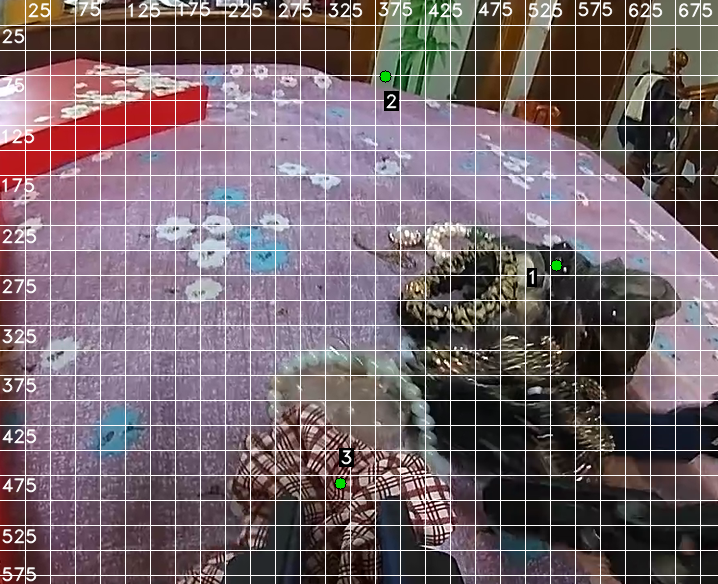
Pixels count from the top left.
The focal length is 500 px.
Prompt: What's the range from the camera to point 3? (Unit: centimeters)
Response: 12.1

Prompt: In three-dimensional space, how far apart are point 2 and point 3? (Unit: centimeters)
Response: 95.5

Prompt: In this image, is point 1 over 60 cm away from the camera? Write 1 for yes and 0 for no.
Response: 0

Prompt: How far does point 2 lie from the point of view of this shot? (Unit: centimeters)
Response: 93.9

